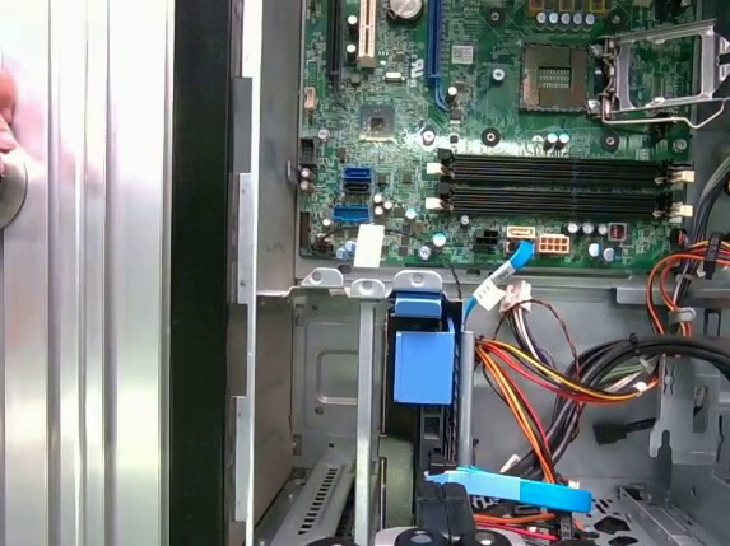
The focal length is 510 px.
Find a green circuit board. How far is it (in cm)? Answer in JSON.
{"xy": [370, 120], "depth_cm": 32.0}
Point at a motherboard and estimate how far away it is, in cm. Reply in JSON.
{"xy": [454, 130], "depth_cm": 32.0}
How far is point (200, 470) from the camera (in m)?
0.17
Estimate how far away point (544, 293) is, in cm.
33.3
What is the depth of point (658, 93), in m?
0.32
